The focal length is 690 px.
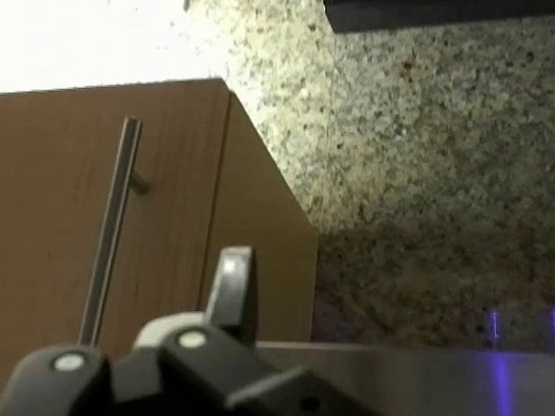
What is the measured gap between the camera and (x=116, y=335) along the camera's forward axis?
434 mm

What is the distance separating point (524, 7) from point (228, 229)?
1.504 feet

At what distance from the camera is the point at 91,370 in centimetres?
10.6

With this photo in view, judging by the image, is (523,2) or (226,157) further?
(523,2)

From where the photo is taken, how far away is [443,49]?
2.574 ft

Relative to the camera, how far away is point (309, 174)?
76.5 cm

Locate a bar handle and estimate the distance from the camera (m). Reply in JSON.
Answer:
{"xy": [111, 232], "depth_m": 0.448}

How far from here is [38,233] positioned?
0.485m

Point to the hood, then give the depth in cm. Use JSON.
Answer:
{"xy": [388, 384], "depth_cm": 23.3}

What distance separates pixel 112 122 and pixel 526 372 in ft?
1.209

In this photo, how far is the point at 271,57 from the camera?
2.756 ft

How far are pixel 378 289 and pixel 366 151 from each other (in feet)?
0.525

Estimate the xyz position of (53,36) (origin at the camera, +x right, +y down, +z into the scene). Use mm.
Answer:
(-298, -230, 939)

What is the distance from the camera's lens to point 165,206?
465 millimetres

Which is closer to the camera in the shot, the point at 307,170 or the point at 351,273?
the point at 351,273

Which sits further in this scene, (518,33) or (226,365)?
(518,33)

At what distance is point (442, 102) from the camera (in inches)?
29.94

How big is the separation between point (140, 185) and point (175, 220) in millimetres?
38

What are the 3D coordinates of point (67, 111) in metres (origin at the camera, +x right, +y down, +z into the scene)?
(-0.156, -0.072, 0.523)
